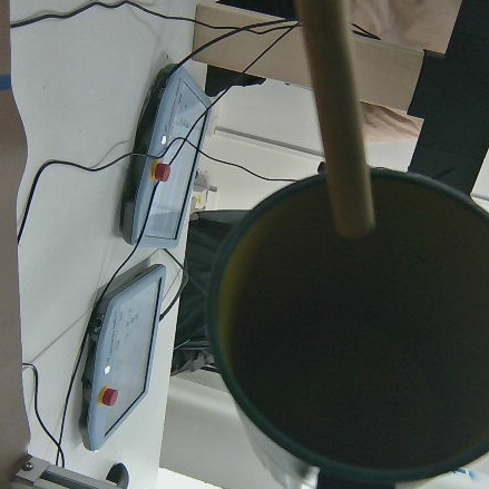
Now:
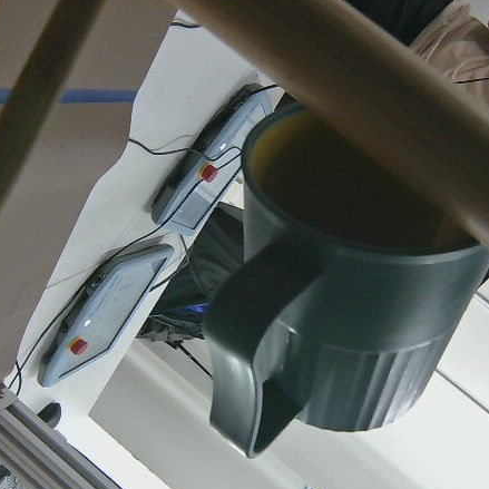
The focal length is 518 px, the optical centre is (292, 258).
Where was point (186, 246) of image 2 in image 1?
[179, 262]
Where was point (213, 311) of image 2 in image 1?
moved
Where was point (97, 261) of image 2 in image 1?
[89, 304]
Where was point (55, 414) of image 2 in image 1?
[122, 475]
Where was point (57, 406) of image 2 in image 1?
[120, 466]
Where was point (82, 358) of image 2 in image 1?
[121, 407]
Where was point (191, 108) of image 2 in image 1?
[111, 110]
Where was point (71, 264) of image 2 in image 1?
[62, 315]
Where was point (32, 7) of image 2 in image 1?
out of view
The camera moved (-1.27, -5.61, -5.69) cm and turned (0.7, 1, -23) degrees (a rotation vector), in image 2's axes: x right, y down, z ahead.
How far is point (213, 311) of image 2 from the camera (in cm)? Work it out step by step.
In image 1: it moved, so can't triangulate
Estimated depth ≈ 12.4 cm
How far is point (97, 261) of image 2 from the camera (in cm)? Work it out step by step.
In image 1: (89, 304)
Lens distortion: small
Corrected for the turn = (89, 304) rotated by (-0.7, -1, 23) degrees = (76, 225)
Disparity in y = 225 - 261 = -36 px
Pixels from centre = 225 - 258 = -33 px
Depth = (focal length · move down - pixels from centre · move ahead) / disparity = (518 · (-5.61) - (-33) · (-5.69)) / (-36) = (-2905.98 - 187.77) / (-36) = -3093.75 / (-36) = 85.9 cm
